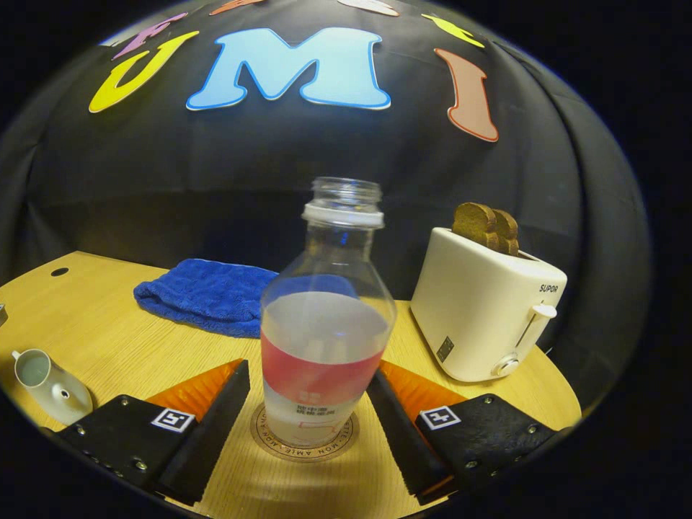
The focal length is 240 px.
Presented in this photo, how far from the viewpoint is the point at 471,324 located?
7.32 inches

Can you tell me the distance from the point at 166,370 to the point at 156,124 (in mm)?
436

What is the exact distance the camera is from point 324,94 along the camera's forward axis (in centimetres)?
26.5

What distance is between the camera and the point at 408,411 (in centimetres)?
8.0

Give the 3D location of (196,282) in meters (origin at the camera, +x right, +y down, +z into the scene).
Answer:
(-0.202, 0.035, 0.264)

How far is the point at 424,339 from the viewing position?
0.283 metres

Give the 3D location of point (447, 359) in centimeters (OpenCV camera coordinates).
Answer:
(11.4, 11.6, 20.6)

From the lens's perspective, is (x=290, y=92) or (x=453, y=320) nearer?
(x=453, y=320)

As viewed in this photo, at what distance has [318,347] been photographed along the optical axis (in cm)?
6.8

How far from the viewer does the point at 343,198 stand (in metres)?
0.070

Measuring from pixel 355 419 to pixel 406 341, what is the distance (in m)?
0.149

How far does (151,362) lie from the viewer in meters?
0.141

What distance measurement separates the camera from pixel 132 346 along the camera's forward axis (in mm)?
147

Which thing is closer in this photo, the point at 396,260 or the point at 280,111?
the point at 280,111

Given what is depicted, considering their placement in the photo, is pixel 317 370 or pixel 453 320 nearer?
pixel 317 370

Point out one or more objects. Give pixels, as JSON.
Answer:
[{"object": "water bottle", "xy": [326, 339]}]

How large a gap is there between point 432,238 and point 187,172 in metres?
0.386

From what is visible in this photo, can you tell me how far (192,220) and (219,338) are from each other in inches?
8.81
